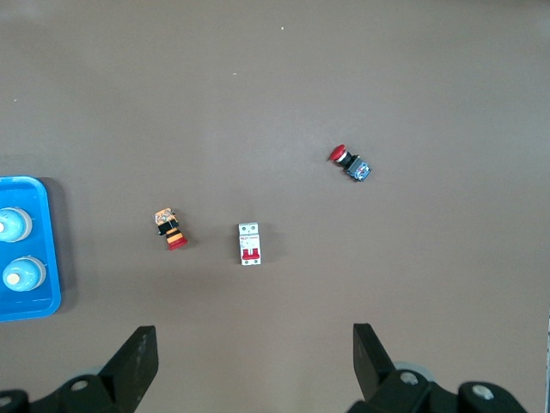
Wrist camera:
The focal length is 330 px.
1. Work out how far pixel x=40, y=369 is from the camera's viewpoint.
Maybe 653mm.
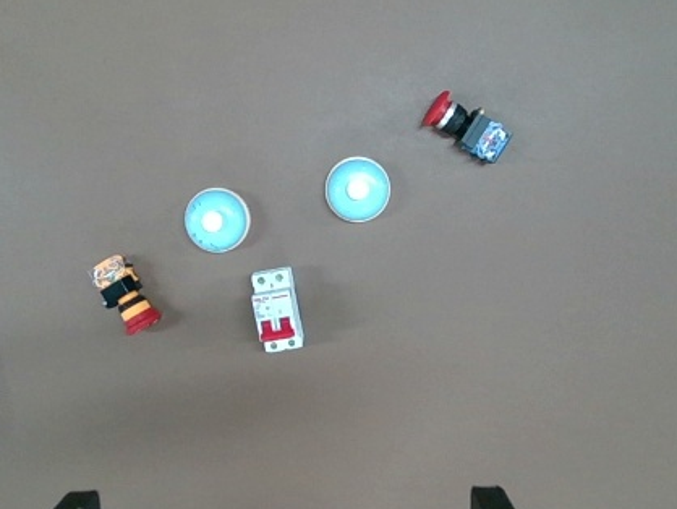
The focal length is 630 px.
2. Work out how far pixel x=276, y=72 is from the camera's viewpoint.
Maybe 619mm.
